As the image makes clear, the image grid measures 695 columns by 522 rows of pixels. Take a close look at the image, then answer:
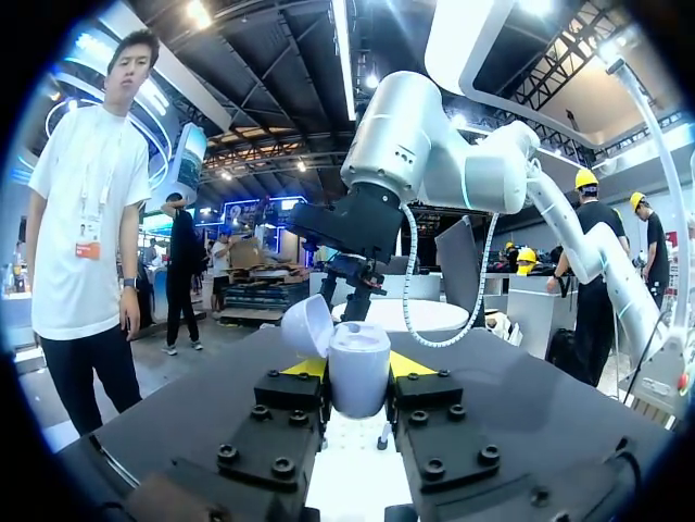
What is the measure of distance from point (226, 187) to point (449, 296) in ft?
21.86

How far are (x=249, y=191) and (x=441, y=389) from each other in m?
6.86

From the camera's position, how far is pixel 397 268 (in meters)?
1.42

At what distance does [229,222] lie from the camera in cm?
549.9

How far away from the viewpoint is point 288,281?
121.95 inches

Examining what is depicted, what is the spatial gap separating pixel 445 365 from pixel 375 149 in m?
0.38

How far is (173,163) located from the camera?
215.4 cm

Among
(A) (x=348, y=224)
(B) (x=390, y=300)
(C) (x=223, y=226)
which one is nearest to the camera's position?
(A) (x=348, y=224)

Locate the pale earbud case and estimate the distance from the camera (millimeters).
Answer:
(358, 381), 84 millimeters

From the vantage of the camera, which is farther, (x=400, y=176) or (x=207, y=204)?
(x=207, y=204)

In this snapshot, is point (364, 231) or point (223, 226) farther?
point (223, 226)

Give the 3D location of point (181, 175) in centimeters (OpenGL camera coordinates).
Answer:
(-246.5, 126.7, -231.1)

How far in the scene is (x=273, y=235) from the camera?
535.3cm

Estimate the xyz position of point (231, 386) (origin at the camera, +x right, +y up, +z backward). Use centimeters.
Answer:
(-19.2, -18.3, -27.5)

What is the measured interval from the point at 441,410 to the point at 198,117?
426.7 cm

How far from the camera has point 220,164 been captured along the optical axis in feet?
17.04

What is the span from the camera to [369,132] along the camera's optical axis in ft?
0.73

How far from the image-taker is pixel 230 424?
0.19m
